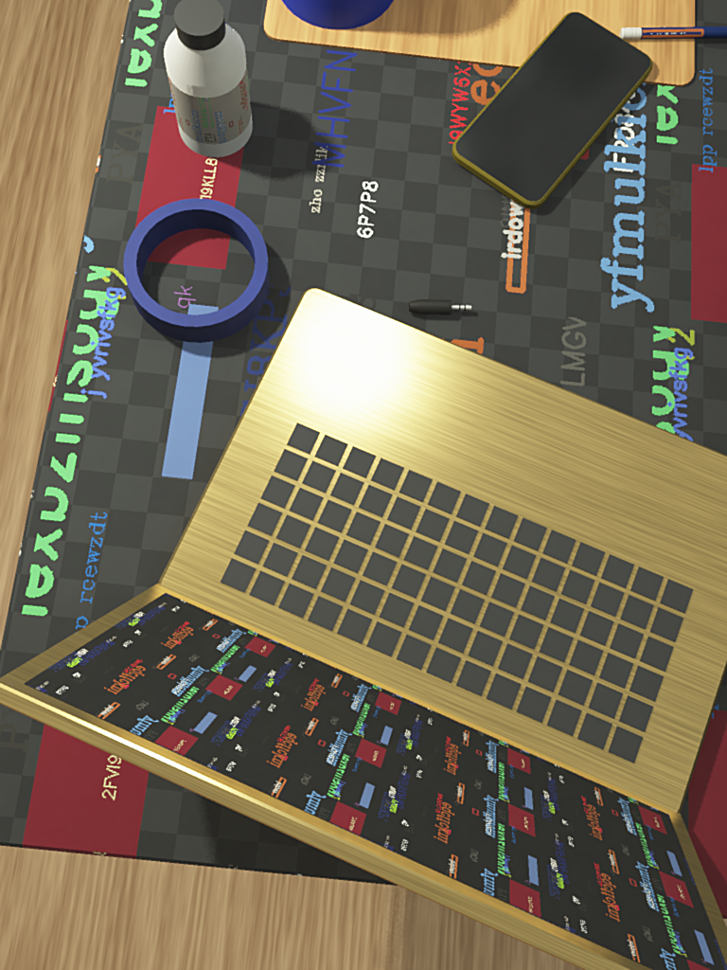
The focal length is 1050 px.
1. How far back from the lens is the plug at [435, 307]?
A) 33.5 cm B) 68.9 cm
B
2. What's the depth of the laptop at [436, 640] in this frame?
A) 62.2 cm B) 114.5 cm
A
3. Which of point [8, 463] or the bottle at [208, 80] is the shorter distance from the camera?
A) the bottle at [208, 80] B) point [8, 463]
A
